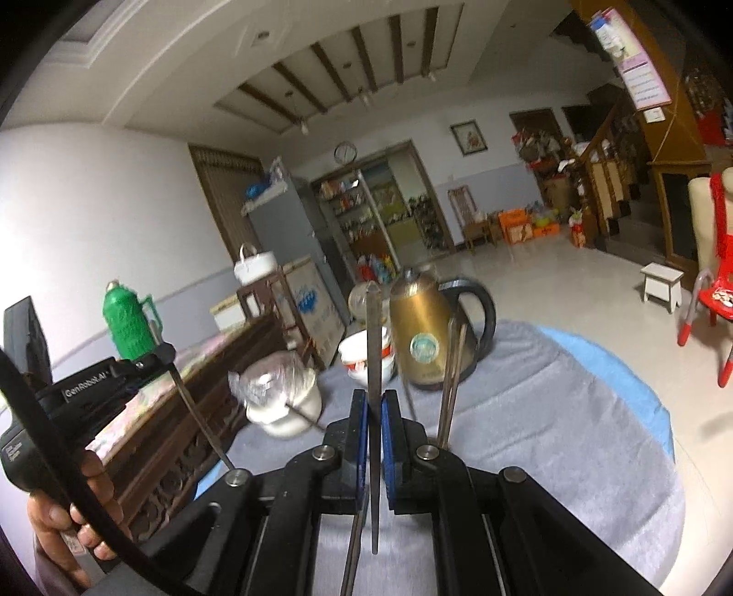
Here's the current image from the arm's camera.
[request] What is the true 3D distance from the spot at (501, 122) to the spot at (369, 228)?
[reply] 3.05 m
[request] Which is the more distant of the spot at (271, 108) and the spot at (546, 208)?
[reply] The spot at (546, 208)
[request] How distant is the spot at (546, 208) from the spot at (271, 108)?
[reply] 4.20 m
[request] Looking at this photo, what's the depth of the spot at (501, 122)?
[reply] 3.45 m
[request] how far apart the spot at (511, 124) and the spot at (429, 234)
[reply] 2.57 m
